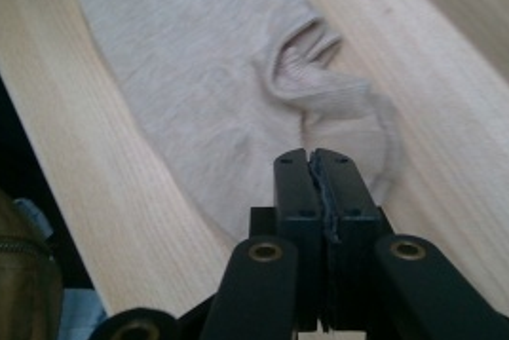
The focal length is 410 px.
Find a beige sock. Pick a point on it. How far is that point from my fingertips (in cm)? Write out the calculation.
Where the fingertips would meet: at (307, 177), depth ≈ 11.2 cm
Beige sock: at (217, 42), depth ≈ 17.8 cm
Ahead = object depth − fingertip depth = 17.8 − 11.2 = 6.6 cm
Right of the fingertips ≈ -3.3 cm
Down from the fingertips ≈ -5.4 cm
Straight-line distance = √(ahead² + right² + down²) = √(6.6² + (-3.3)² + (-5.4)²) = 9.1 cm
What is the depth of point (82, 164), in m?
0.174
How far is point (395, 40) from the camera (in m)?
0.166
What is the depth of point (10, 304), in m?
0.207
